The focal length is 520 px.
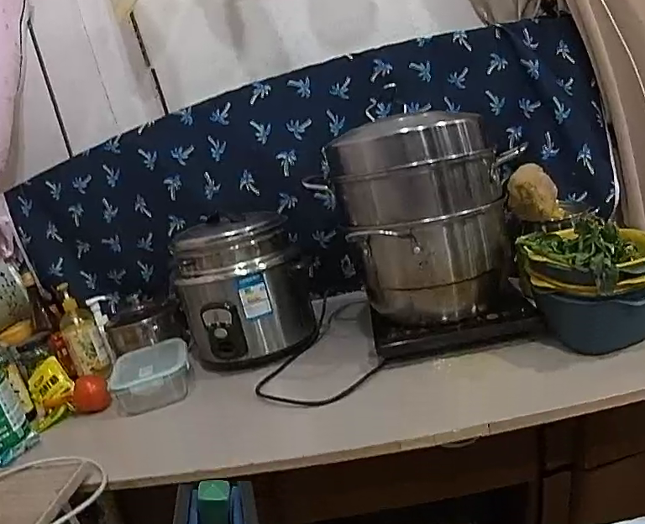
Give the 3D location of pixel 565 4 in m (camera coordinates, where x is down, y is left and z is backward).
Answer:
(-0.601, -0.568, -0.985)

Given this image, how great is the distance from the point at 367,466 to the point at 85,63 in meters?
1.157

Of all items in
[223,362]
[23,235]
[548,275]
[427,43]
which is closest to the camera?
[548,275]

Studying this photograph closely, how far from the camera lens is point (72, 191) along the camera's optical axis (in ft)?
3.800

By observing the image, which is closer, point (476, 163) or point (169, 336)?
point (476, 163)

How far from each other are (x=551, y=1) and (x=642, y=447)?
0.935m

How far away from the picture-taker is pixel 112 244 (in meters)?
1.198

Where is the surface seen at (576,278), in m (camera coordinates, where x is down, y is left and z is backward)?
(0.005, -0.353, -0.663)

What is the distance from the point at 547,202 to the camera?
0.876 metres

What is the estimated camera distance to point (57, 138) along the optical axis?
122.5cm

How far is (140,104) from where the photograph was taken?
1.209 meters

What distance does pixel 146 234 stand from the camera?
1188mm

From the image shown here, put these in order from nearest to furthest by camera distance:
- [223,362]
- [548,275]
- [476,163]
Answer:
[548,275], [476,163], [223,362]

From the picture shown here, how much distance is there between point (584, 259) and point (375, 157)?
0.333m

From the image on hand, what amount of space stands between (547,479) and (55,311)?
107.3 cm

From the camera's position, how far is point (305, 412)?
725 mm

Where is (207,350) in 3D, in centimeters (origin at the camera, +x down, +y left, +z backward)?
(16.0, 21.0, -92.3)

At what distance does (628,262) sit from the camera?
638 mm

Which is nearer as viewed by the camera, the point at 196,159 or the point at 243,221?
the point at 243,221

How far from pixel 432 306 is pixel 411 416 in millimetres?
209

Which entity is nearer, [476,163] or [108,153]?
[476,163]

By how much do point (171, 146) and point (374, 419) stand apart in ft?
2.516

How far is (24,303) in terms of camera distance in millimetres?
1146
